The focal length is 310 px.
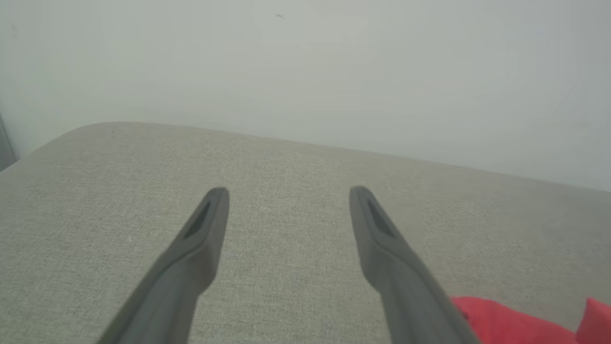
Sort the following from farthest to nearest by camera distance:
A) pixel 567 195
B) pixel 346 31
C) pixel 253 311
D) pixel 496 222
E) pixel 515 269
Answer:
pixel 346 31
pixel 567 195
pixel 496 222
pixel 515 269
pixel 253 311

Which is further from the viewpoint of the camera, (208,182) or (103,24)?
(103,24)

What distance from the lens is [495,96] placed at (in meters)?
0.59

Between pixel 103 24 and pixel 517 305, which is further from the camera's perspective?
pixel 103 24

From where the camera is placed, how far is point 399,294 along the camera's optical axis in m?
0.07

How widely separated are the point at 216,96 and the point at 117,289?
1.517 feet

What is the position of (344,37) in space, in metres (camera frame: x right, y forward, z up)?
(0.070, 0.547, 0.240)

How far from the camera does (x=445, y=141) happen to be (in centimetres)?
64.1

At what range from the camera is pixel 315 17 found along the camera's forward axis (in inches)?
20.94

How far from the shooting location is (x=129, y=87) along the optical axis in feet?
2.01

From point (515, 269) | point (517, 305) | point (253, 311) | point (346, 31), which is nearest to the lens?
point (253, 311)

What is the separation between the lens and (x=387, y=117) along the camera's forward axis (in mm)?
619

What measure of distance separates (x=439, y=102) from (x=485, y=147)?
152mm

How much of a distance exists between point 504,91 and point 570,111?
151mm

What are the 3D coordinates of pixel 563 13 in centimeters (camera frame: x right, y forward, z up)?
(44.7, 51.6, 27.4)

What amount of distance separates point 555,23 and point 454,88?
0.633 ft

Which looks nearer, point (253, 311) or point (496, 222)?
point (253, 311)

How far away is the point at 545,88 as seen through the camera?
1.901ft

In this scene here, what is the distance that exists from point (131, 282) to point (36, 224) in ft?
0.40

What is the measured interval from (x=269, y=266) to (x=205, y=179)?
0.14 m

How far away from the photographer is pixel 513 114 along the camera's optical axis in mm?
608

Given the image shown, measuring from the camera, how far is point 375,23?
20.98 inches

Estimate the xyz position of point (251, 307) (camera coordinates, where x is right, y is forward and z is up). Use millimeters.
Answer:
(-39, 221, -99)
